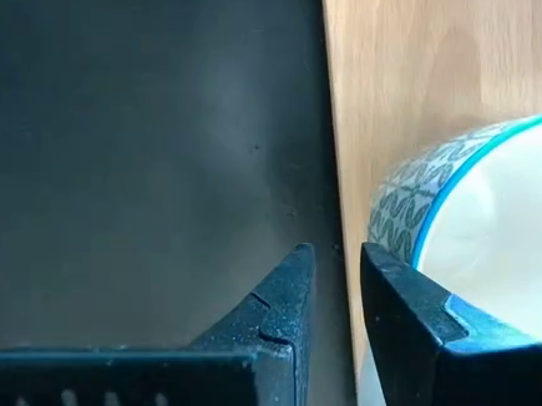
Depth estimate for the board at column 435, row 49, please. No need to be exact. Approximately 0.18 m.
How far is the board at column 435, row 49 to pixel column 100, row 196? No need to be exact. Approximately 0.20 m.
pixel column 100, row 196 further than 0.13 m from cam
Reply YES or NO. YES.
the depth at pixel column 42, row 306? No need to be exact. Approximately 0.26 m.
